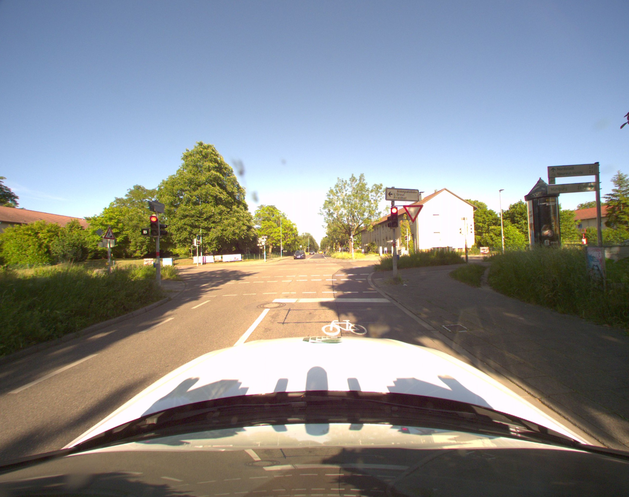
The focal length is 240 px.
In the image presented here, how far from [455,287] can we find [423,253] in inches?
285

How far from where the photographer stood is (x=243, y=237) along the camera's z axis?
98.6 feet

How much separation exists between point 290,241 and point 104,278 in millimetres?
47629

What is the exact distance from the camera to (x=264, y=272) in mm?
15964

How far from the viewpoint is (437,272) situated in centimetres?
1081

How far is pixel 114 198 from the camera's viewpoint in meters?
43.9

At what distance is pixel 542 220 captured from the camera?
15.4 meters

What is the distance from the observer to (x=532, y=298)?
5.63m

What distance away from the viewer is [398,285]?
8940 mm

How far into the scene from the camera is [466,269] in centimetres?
984

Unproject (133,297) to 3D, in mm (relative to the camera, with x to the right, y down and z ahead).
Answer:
(-5089, 1360, 6463)

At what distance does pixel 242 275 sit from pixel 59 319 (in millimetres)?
10266

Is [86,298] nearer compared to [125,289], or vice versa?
[86,298]

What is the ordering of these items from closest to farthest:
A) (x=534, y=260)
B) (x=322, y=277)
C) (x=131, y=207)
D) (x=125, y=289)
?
(x=534, y=260) < (x=125, y=289) < (x=322, y=277) < (x=131, y=207)

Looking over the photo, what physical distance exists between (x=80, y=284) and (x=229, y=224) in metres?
24.2

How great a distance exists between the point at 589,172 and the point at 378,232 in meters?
52.3

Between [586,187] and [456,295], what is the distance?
12.0 feet

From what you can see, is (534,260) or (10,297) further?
(534,260)

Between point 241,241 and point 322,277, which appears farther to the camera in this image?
point 241,241

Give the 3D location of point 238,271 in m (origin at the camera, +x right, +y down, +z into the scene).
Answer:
(-6.29, 1.88, 18.53)

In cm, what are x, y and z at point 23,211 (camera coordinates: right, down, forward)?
(-5174, -607, 4129)

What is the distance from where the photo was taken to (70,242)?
104 feet

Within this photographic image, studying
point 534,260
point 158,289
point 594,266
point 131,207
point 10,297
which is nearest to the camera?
point 594,266
